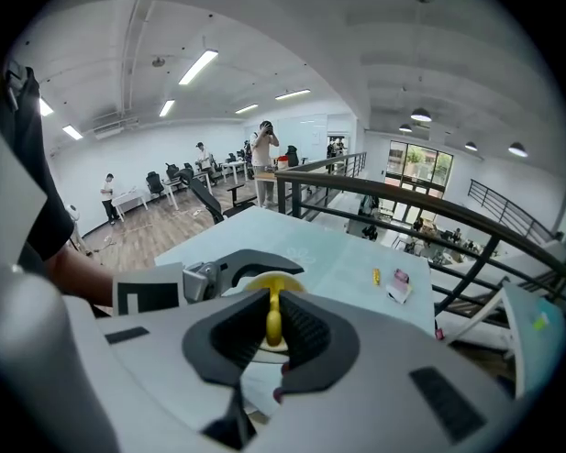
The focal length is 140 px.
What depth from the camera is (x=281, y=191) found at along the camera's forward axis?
3.513ft

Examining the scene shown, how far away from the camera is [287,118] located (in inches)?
165.94

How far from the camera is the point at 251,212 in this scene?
98.6cm

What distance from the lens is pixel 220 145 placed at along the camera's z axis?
16.453 feet

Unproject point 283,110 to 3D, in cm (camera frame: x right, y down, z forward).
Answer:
(3.9, -422.4, 413.2)

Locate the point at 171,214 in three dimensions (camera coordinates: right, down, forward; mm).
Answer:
(-2849, -304, 2919)

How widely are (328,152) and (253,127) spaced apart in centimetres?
343.9

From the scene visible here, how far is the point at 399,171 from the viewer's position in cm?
477.7

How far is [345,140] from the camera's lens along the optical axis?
12.997ft

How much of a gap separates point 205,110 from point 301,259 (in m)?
6.234

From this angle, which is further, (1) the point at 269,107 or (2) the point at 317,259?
(1) the point at 269,107

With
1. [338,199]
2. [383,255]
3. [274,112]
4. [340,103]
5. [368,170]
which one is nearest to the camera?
[383,255]

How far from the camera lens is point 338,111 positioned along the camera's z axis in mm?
3424

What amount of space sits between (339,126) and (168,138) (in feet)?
19.378

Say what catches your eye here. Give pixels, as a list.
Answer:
- cup (260, 283)
- brush handle (275, 321)

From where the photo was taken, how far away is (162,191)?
4047 millimetres

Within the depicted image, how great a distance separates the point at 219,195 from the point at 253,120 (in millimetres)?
3847

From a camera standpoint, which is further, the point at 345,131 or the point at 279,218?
the point at 345,131
